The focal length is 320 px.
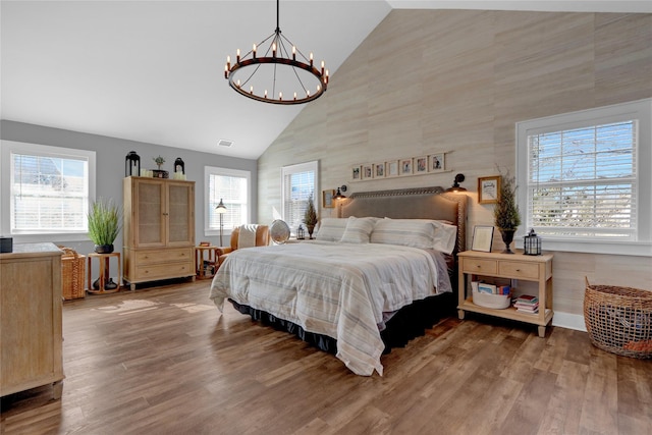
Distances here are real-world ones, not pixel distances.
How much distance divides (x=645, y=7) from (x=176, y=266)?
6295mm

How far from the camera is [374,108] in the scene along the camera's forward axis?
479cm

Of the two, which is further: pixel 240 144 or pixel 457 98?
pixel 240 144

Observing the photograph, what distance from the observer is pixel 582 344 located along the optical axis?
2705 mm

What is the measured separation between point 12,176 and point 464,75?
603 cm

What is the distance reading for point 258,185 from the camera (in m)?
6.98

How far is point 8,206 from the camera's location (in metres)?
4.18

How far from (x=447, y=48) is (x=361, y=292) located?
3425mm

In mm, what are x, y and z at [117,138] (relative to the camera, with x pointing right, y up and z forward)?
(-3396, 1295, 5152)

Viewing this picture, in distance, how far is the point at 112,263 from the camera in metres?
5.08

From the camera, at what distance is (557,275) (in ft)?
10.6

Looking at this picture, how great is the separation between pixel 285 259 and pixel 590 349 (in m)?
2.66

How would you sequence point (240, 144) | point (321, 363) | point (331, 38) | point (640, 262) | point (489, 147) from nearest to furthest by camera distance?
point (321, 363) < point (640, 262) < point (489, 147) < point (331, 38) < point (240, 144)

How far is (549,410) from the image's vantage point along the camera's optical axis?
1.78 meters

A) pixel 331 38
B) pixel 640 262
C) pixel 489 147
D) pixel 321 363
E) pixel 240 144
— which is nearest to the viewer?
pixel 321 363

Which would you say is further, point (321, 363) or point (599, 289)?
point (599, 289)

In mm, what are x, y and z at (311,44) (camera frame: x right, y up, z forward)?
(-215, 2517, 4594)

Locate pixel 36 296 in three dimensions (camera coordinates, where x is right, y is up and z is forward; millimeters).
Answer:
(-1703, -467, 1857)

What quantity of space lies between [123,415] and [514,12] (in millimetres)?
4929

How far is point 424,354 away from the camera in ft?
8.29

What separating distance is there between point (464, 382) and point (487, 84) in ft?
10.6

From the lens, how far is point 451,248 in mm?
3629

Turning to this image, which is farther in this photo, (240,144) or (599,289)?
(240,144)
